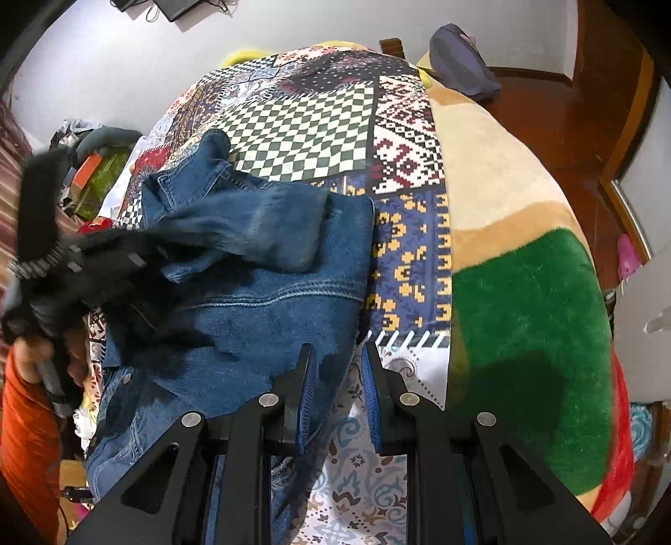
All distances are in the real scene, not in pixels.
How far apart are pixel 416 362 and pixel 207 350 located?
5.80 inches

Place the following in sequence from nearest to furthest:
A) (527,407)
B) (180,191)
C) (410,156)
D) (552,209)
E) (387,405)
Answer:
(387,405) → (527,407) → (552,209) → (410,156) → (180,191)

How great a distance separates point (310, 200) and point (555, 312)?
0.624 ft

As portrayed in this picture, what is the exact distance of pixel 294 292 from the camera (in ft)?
0.54

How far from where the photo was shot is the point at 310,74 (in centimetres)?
36.8

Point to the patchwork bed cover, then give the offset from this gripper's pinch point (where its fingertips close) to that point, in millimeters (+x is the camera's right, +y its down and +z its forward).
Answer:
(301,125), offset (-50, -251, 176)

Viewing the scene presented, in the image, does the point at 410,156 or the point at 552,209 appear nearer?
the point at 552,209

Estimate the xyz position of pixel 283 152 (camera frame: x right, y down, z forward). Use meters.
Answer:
(-0.068, -0.164, 0.292)

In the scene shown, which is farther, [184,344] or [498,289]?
[184,344]

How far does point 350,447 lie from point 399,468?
0.110 ft

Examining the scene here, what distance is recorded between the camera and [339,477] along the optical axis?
0.399 feet

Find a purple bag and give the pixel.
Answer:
(461, 54)

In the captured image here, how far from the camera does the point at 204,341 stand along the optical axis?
17.1 centimetres

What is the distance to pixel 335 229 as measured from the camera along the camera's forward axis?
191 mm

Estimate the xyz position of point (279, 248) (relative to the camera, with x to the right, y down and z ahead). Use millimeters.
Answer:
(-39, -23, 170)

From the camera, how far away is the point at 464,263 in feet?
0.54

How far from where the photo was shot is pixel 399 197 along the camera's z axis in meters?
0.21

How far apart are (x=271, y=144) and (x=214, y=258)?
21.5cm

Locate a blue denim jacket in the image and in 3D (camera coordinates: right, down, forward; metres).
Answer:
(260, 318), at (-0.051, 0.024, 0.165)

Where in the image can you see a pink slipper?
(627,255)

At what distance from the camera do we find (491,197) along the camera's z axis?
6.70 inches
